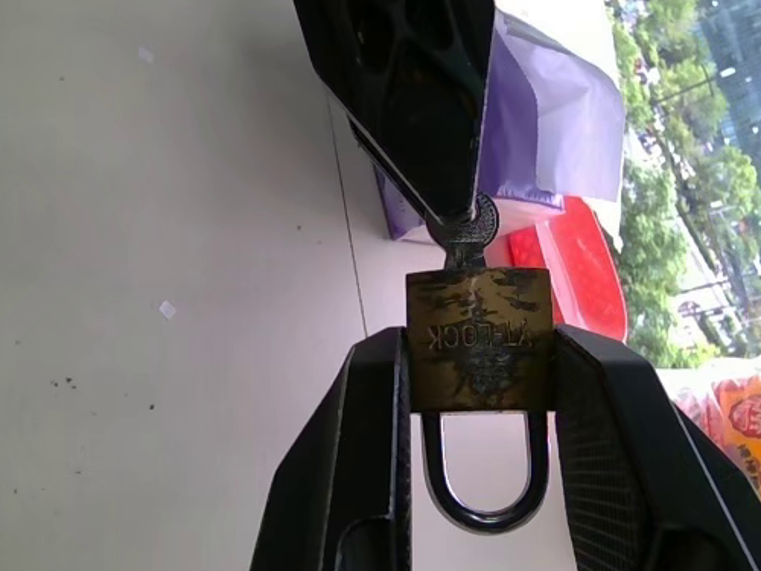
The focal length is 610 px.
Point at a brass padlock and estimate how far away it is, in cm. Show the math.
Location: (481, 323)
Edges: (408, 340), (551, 340)
Size in pixels = 551 - 408 = 143 px
True size ≈ 2.2 cm
Depth = focal length × true size / size in pixels = 610 × 2.2 / 143 = 9.4 cm
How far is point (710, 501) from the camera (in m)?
0.060
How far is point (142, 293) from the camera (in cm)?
18.7
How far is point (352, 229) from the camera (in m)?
0.289
